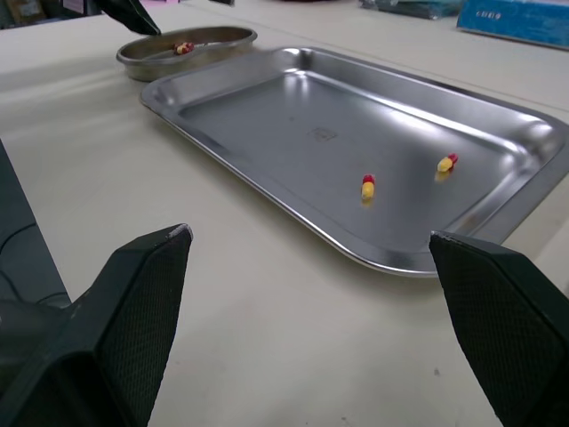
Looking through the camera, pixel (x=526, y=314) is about 6 centimeters away.
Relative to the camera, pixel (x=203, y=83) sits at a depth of 35 centimeters.
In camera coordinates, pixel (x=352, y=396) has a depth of 13 centimeters.
